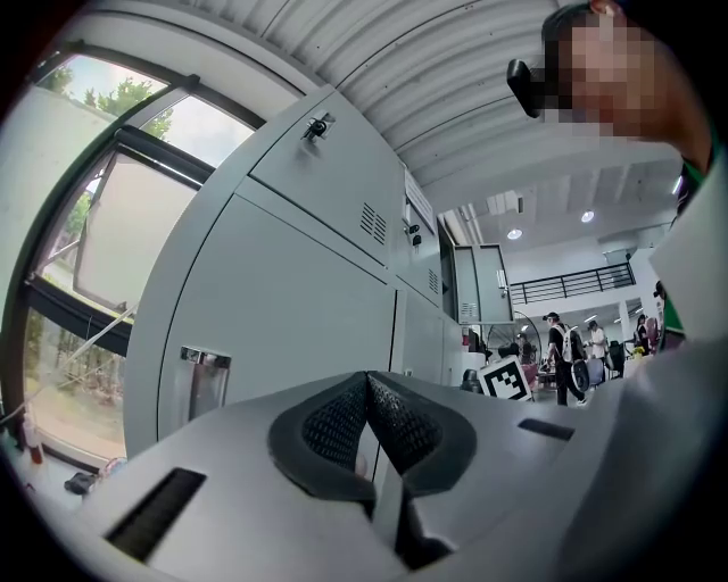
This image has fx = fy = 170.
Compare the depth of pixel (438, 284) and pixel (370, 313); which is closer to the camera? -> pixel (370, 313)
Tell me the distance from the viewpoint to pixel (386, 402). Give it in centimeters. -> 8.4cm
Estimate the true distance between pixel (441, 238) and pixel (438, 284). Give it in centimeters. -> 38.8cm
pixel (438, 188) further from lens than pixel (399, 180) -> yes
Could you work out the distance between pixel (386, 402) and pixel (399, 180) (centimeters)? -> 54.1cm
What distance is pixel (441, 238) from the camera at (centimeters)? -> 80.0cm
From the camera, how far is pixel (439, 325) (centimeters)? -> 49.2cm
